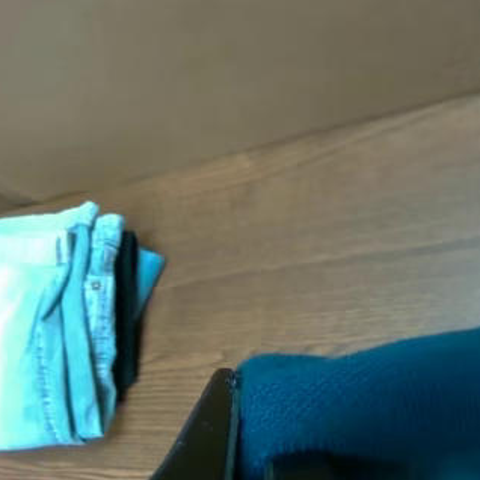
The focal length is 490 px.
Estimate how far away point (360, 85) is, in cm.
51.6
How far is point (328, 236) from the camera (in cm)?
53.5
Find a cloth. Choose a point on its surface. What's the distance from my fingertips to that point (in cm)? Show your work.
Where the fingertips would meet: at (246, 395), depth ≈ 9.5 cm
Cloth: at (15, 391), depth ≈ 50.2 cm
Ahead = object depth − fingertip depth = 50.2 − 9.5 = 40.7 cm
Right of the fingertips ≈ -24.2 cm
Down from the fingertips ≈ 14.1 cm
Straight-line distance = √(ahead² + right² + down²) = √(40.7² + (-24.2)² + 14.1²) = 49.4 cm
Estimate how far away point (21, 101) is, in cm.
55.8
